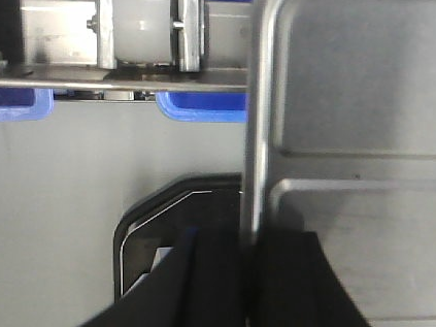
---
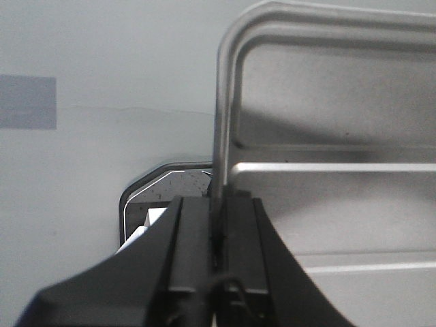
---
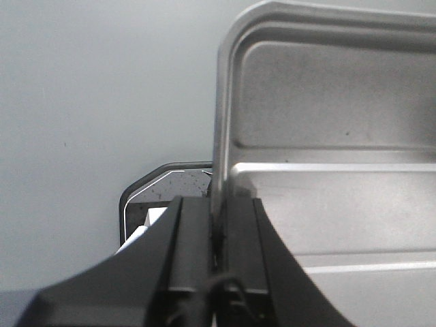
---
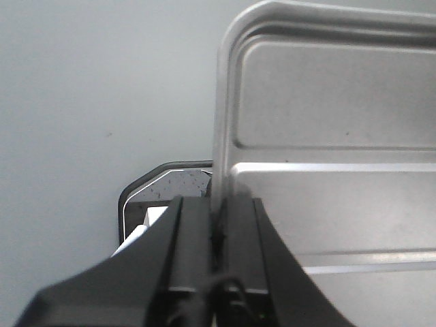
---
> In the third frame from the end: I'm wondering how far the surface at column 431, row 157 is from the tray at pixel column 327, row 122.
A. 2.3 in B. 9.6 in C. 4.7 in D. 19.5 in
A.
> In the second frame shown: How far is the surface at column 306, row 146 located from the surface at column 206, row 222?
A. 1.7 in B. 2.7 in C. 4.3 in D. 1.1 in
B.
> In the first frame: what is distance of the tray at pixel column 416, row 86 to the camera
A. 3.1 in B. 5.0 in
B.
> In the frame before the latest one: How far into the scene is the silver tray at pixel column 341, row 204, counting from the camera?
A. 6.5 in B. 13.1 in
A.
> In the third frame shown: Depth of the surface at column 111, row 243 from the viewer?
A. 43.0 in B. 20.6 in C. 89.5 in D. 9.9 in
A.
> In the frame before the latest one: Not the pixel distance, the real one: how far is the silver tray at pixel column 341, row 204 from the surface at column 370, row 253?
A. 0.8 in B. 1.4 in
B.
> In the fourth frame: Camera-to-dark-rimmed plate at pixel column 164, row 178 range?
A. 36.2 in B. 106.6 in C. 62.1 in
A.
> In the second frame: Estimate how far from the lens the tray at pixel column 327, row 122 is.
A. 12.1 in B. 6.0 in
B.
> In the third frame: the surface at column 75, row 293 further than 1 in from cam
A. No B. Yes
B.
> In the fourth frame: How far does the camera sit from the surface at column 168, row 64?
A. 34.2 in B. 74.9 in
A.
